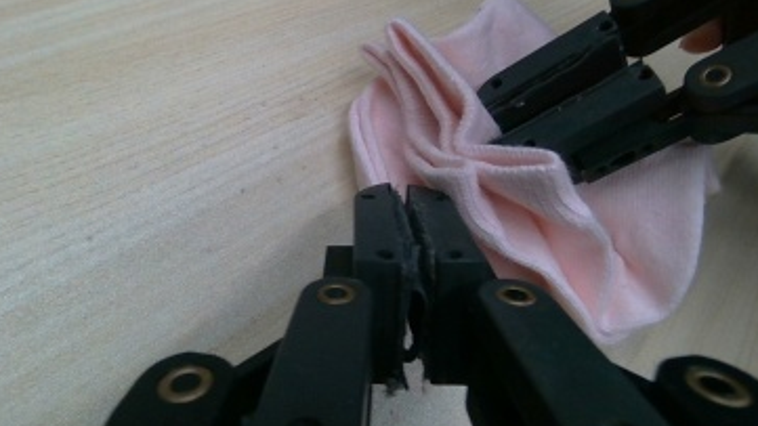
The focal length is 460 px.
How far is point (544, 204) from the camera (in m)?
0.10
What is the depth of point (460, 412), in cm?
10.1
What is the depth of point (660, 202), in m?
0.11
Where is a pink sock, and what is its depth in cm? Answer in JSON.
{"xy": [544, 210], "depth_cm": 9.9}
